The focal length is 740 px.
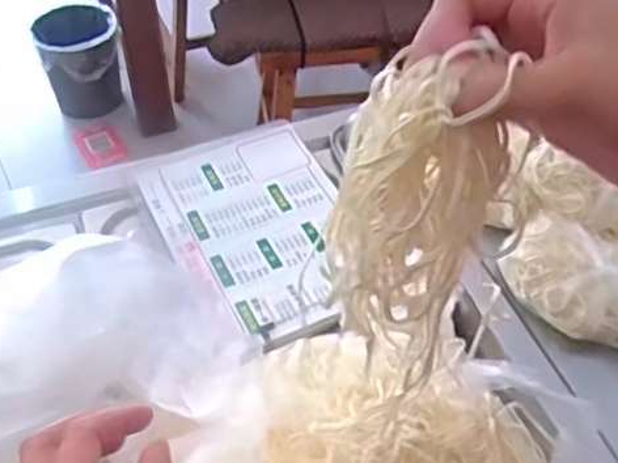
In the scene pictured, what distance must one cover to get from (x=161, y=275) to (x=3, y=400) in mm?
197

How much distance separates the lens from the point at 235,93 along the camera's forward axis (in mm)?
2471

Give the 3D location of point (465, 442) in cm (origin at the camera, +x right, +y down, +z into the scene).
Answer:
(12.1, 16.3, 57.5)

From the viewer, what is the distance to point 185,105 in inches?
95.59

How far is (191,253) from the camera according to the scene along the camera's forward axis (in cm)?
81.9

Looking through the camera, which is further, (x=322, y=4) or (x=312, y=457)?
(x=322, y=4)

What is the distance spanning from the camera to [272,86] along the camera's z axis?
6.061 ft

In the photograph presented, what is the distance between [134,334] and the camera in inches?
25.66

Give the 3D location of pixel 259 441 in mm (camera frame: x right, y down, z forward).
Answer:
(-36, 155, 545)

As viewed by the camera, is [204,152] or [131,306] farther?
[204,152]

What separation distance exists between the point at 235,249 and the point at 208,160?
0.507 ft

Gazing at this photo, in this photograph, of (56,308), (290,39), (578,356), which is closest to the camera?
(56,308)

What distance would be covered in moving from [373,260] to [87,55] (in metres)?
2.06

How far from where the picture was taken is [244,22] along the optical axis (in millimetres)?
1817

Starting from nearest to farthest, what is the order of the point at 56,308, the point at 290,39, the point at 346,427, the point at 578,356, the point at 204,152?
1. the point at 346,427
2. the point at 56,308
3. the point at 578,356
4. the point at 204,152
5. the point at 290,39

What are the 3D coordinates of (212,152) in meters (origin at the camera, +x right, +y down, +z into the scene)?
(-0.124, -0.102, 0.947)

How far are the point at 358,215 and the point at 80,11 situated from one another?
2.12 m

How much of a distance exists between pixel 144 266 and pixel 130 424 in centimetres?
32.2

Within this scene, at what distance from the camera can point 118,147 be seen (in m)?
2.25

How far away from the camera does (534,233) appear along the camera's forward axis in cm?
72.5

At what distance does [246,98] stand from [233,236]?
169.8cm

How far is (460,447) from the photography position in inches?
22.40
